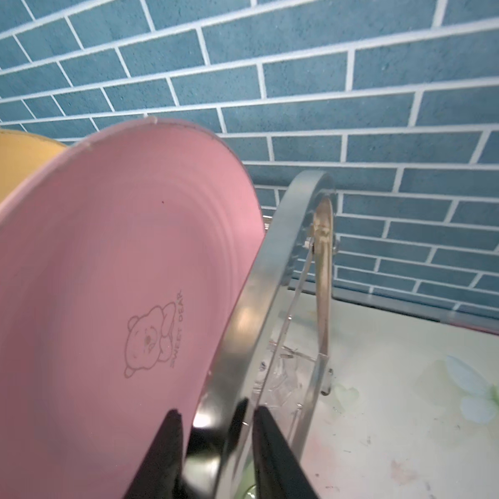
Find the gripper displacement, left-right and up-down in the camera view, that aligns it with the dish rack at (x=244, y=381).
Right by 10mm, up by 23mm
